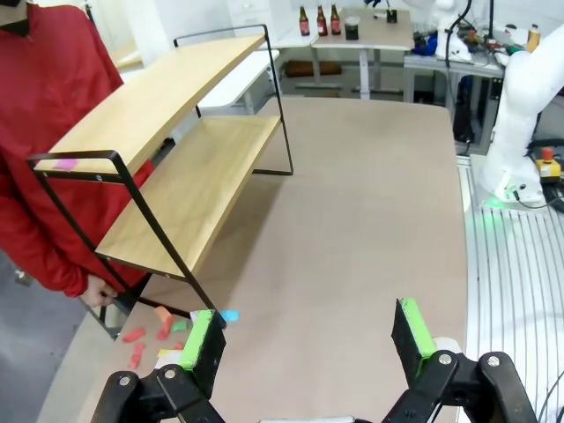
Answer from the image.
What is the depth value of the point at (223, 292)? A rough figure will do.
I'd estimate 57 centimeters.
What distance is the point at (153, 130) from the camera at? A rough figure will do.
It's 31 centimeters away.
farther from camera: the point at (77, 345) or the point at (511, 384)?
The point at (77, 345) is deeper.
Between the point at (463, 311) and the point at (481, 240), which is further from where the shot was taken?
The more distant is the point at (481, 240).
